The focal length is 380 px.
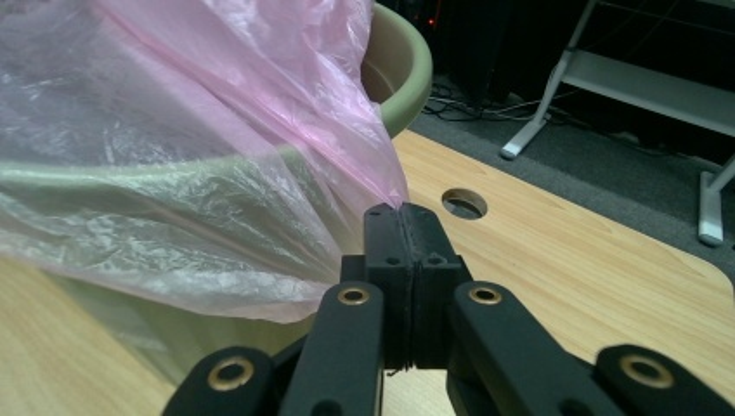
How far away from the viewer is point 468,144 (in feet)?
5.647

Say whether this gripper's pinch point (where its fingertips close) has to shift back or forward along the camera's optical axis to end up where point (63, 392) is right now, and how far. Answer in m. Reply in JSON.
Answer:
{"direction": "forward", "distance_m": 0.120}

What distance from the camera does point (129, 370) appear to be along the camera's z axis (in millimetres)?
246

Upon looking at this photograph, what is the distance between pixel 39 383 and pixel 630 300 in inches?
17.56

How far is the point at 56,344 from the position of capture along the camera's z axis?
0.253 meters

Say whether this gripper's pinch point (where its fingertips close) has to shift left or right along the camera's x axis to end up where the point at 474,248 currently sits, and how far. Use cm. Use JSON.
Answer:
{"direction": "right", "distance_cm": 9.2}

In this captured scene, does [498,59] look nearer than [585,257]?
No

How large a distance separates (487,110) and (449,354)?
2.021m

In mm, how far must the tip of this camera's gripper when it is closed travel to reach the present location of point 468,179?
341

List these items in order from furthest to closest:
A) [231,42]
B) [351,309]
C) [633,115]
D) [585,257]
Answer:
1. [633,115]
2. [585,257]
3. [231,42]
4. [351,309]

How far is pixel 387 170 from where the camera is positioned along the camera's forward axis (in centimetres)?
12.4

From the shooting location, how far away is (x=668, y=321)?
0.315 m

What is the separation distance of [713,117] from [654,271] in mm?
1649

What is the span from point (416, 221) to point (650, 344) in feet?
1.018

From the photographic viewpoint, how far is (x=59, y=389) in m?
0.233

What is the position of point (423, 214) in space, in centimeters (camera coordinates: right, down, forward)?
(1.6, 0.2, 10.4)

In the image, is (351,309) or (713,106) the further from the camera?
(713,106)

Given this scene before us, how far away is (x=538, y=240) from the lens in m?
0.371

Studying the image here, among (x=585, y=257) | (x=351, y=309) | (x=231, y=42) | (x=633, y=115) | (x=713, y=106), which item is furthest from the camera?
(x=633, y=115)

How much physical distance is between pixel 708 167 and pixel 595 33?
0.820 metres

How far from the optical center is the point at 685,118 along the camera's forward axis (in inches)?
60.71

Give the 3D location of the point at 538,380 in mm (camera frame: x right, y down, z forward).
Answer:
(22, 23, 49)

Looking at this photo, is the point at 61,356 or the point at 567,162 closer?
the point at 61,356

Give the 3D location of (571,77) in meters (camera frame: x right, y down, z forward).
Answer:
(0.917, -0.587, 1.679)

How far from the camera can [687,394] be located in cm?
4.8

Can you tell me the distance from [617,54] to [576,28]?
0.276 meters

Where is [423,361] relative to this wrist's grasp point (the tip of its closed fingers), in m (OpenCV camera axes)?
(0.003, 0.027, -0.031)
